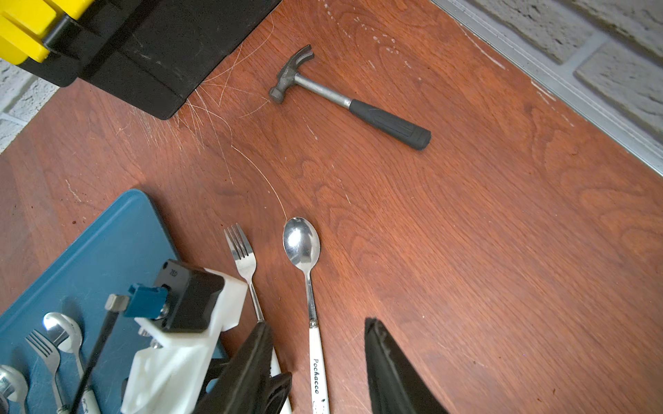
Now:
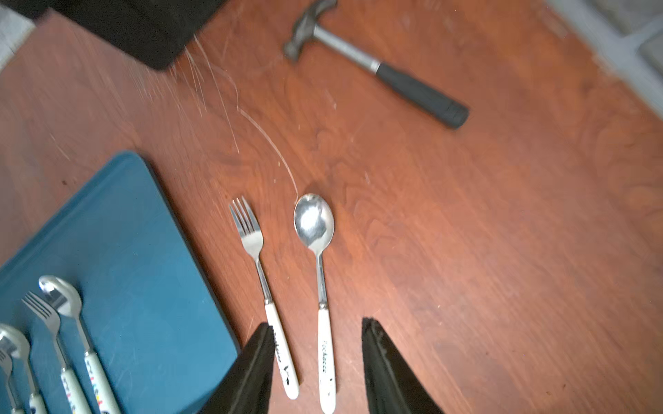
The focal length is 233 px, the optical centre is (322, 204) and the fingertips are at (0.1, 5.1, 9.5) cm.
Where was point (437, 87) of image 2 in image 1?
[401, 116]
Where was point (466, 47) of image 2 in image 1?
[423, 82]
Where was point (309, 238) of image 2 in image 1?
[298, 258]
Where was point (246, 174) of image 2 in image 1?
[239, 202]
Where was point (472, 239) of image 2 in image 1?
[447, 248]
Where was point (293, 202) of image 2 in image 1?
[282, 226]
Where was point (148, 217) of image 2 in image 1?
[148, 248]
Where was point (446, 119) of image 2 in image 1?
[412, 142]
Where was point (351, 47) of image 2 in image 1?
[326, 89]
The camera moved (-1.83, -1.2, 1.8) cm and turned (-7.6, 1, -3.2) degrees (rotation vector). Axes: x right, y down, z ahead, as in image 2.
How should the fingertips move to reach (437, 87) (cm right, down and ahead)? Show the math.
Match in image 1: (401, 116)
Lens distortion: small
Without the rotation = (401, 116) rotated by (7.6, -1, 3.2) degrees = (407, 84)
Disparity in x = 407 - 437 = -30 px
Pixels from centre = 407 - 322 = 85 px
Depth = (focal length * move right - pixels from centre * move ahead) / disparity = (233 * (-1.83) - 85 * 1.8) / (-30) = (-426.39 - 153) / (-30) = -579.39 / (-30) = 19.3 cm
Right of the camera: about 9.5 cm
Down from the camera: about -9.1 cm
From the fingertips = (right, down, depth) - fingertips = (9.5, -9.1, 19.3) - (0.1, 5.1, 9.5) = (9.4, -14.2, 9.8) cm
Would closing now pinch that exact spot? no
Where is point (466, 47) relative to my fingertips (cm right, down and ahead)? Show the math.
Match in image 1: (423, 82)
Lens distortion: small
Without the rotation = (423, 82) rotated by (7.6, -1, 3.2) degrees = (434, 47)
Disparity in x = 434 - 466 = -32 px
Pixels from centre = 434 - 322 = 112 px
Depth = (focal length * move right - pixels from centre * move ahead) / disparity = (233 * (-1.83) - 112 * 1.8) / (-32) = (-426.39 - 201.6) / (-32) = -627.99 / (-32) = 19.6 cm
Right of the camera: about 12.2 cm
Down from the camera: about -12.4 cm
From the fingertips = (right, down, depth) - fingertips = (12.2, -12.4, 19.6) - (0.1, 5.1, 9.5) = (12.1, -17.5, 10.1) cm
Would closing now pinch that exact spot? no
